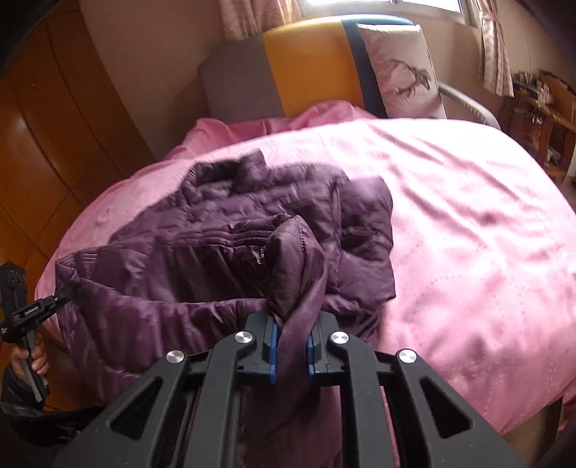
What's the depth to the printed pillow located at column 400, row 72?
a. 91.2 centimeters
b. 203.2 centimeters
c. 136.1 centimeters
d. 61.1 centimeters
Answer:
d
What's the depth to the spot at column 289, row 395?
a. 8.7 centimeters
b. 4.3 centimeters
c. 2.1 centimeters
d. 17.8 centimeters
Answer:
a
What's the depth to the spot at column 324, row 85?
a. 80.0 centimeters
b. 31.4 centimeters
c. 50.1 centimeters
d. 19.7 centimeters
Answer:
a
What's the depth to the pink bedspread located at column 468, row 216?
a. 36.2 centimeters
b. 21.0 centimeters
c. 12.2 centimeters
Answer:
b
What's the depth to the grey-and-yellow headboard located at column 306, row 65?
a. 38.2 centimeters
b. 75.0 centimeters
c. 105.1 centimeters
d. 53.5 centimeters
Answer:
b
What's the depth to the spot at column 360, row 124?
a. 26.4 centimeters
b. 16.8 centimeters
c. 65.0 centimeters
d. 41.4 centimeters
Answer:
d
